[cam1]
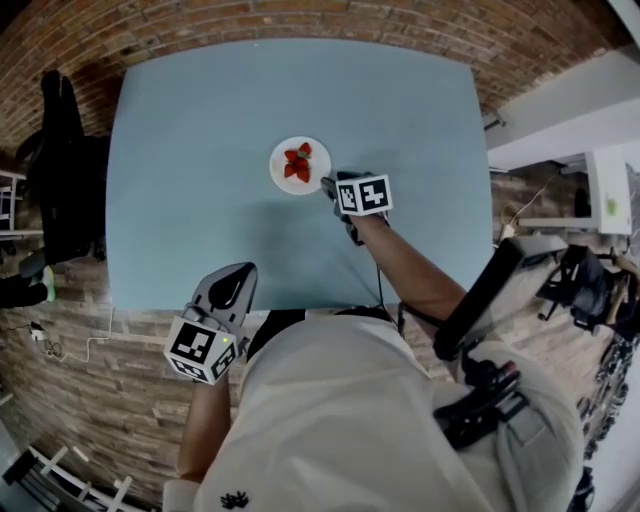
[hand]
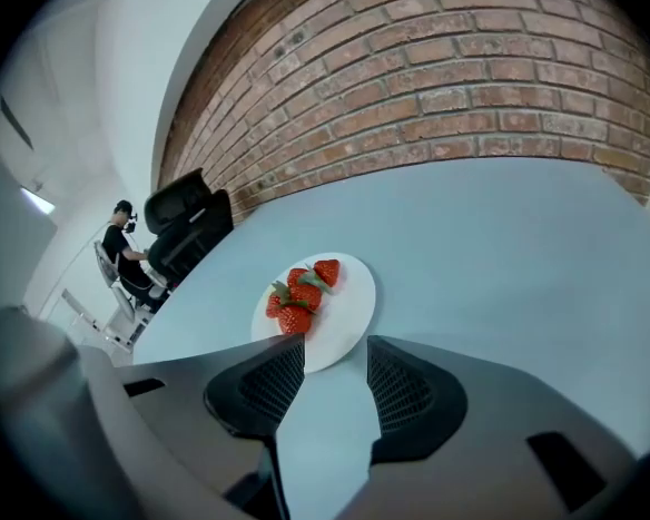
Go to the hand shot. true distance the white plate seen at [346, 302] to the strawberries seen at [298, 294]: 49 mm.
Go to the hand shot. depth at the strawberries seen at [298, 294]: 169 mm.
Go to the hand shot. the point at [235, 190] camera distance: 820 mm.
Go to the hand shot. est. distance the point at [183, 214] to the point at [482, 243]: 868 mm.
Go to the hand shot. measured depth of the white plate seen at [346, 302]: 165 mm.
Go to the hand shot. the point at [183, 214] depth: 554 mm.
